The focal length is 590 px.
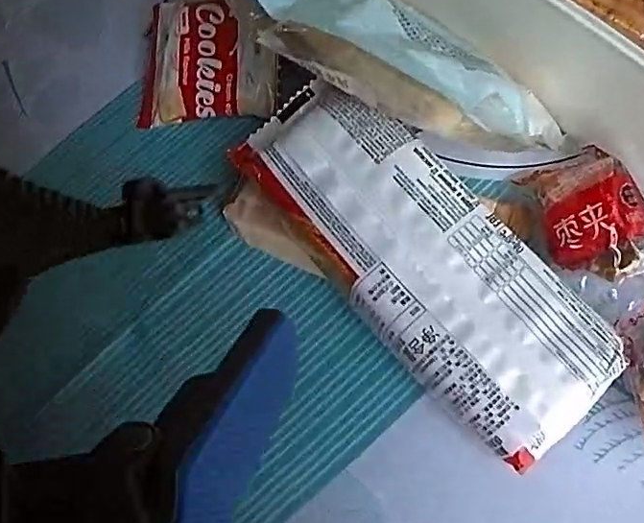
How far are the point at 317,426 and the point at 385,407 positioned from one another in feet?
0.10

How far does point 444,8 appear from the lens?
0.25 m

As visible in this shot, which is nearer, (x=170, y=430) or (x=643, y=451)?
(x=170, y=430)

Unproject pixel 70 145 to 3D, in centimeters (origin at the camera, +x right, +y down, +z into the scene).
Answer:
(-14.3, -5.6, 30.2)

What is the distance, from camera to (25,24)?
349mm

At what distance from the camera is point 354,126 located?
20.9cm

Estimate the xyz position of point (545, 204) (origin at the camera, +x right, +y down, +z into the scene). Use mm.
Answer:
(91, -22, 225)

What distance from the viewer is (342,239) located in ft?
0.66

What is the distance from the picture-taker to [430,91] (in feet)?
0.59

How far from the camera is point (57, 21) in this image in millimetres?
344

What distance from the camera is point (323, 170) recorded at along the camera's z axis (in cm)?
20.6

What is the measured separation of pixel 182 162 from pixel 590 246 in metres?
0.20

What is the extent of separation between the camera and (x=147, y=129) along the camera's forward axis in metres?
0.30

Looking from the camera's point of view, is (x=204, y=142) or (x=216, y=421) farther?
(x=204, y=142)

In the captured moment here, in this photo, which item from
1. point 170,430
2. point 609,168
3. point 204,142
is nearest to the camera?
point 170,430

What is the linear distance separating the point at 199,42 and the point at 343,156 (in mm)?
125

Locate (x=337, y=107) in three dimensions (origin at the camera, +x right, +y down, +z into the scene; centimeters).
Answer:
(0.5, -5.7, 21.4)

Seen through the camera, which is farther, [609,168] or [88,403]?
[88,403]

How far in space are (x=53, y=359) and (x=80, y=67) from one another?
170 mm

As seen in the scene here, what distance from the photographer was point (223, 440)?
87 mm

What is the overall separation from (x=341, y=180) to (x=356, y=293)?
0.04 meters

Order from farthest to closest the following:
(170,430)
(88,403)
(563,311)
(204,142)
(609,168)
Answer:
(204,142) > (88,403) > (609,168) > (563,311) > (170,430)

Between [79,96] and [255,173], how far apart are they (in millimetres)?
160
